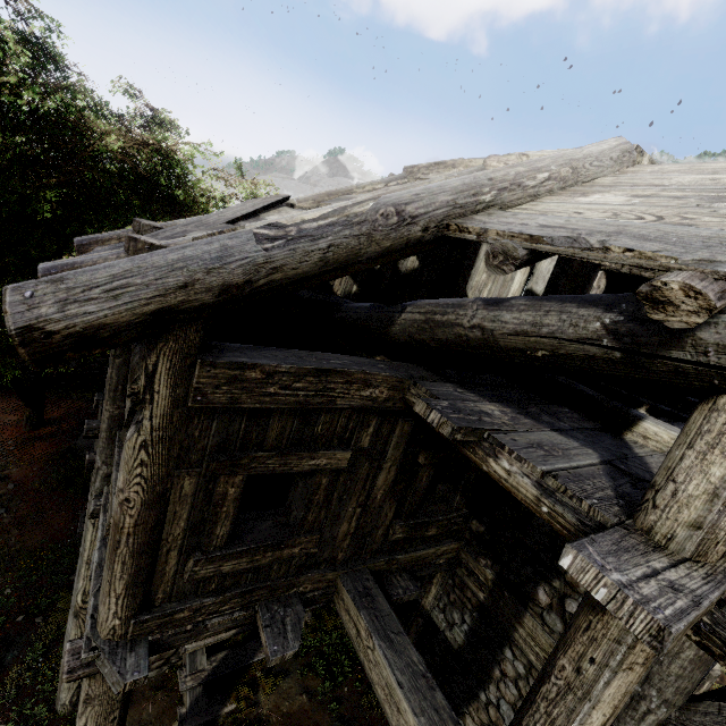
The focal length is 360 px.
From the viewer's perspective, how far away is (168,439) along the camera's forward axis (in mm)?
2816

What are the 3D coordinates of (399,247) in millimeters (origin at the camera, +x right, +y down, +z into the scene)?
(311, -971, 3062)

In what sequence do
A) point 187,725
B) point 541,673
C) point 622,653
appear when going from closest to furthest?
point 622,653 < point 541,673 < point 187,725

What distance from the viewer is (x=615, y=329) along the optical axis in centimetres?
220

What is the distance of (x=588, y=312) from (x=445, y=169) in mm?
5644

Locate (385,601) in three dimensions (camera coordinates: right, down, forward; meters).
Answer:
(0.27, 2.86, 4.35)

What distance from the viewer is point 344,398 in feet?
11.4

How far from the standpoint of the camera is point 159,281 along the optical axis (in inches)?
91.3

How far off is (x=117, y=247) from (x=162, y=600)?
4129 millimetres

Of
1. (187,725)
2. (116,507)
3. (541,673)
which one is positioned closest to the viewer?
(541,673)

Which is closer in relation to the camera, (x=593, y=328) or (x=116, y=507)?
(x=593, y=328)

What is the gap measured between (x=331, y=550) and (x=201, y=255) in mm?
3617

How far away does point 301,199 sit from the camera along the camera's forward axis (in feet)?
23.2

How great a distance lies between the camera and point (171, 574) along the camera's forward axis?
11.3 feet

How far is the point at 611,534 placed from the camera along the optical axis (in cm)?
205

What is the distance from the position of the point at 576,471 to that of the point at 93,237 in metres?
7.31

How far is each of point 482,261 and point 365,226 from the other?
317 inches

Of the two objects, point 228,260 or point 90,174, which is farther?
point 90,174

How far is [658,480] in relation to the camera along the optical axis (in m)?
2.13

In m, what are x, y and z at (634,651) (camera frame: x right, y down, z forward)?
(1.61, 1.71, 2.15)

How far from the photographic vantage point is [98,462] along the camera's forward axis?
16.0ft

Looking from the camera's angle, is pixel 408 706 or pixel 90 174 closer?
pixel 408 706

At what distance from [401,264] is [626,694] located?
7900 millimetres
